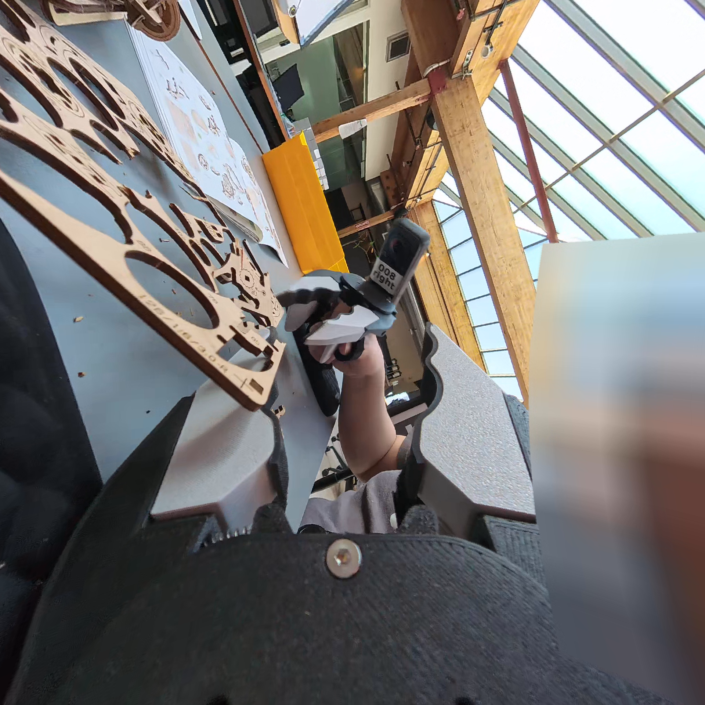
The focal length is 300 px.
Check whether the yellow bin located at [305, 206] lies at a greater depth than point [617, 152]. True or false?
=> false
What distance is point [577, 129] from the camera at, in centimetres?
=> 453.0 centimetres
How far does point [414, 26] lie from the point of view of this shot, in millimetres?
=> 4157 millimetres
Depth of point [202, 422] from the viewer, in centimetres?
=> 8.2 centimetres
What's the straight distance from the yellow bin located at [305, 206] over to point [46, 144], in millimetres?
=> 627 millimetres
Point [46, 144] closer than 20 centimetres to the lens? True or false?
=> true
